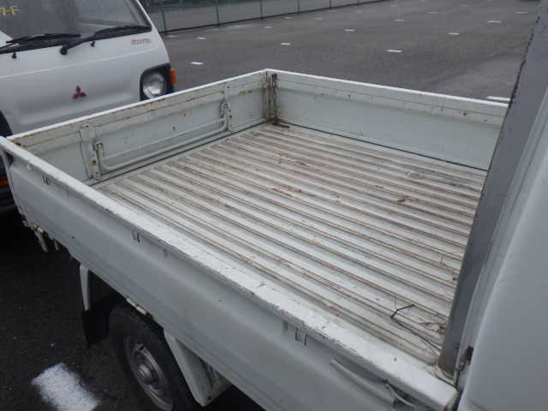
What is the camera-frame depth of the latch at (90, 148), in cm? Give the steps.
Opposite edges: (86, 122), (94, 179)
Physical size across the view ≈ 23.8 cm
Size in the image = √((94 - 86)² + (179 - 122)²) = 58 px
Focal length ≈ 440 px
Depth = focal length · physical size / size in the image = 440 · 23.8 / 58 = 180.6 cm
